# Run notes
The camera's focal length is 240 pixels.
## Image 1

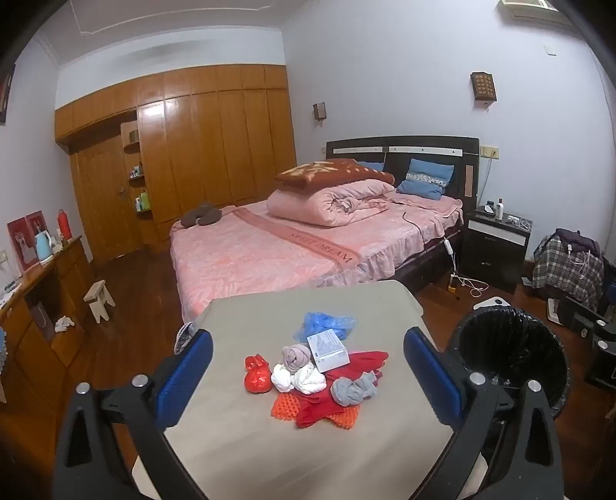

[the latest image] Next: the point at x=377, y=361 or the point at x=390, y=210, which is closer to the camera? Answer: the point at x=377, y=361
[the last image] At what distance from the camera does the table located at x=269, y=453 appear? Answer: about 26.9 cm
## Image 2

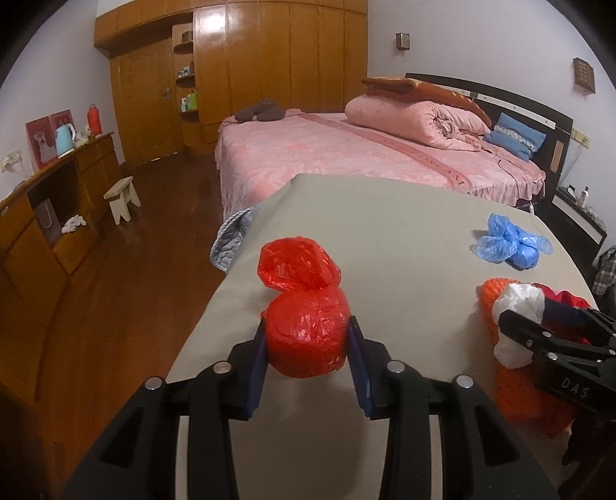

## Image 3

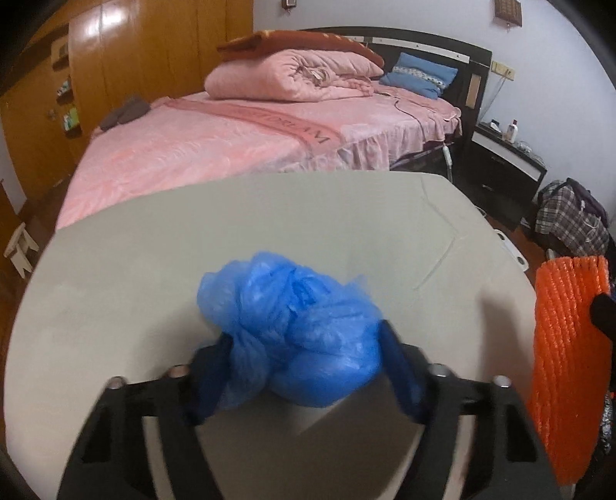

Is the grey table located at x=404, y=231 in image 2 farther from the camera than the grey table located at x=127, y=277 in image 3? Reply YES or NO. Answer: YES
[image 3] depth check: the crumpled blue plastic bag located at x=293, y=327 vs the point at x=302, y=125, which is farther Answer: the point at x=302, y=125
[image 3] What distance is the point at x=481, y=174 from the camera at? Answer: about 101.7 cm
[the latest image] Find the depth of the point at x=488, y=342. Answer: about 12.1 cm
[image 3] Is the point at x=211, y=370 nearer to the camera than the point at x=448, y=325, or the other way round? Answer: the point at x=211, y=370
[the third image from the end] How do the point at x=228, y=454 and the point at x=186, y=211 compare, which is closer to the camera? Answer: the point at x=228, y=454
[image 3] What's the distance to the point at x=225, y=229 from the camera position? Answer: about 18.2 cm
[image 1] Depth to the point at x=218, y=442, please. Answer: about 28.3 cm
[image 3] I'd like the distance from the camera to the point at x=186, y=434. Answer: about 4.3 cm
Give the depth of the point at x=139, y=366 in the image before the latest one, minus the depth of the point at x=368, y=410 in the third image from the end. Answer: 30.5 cm
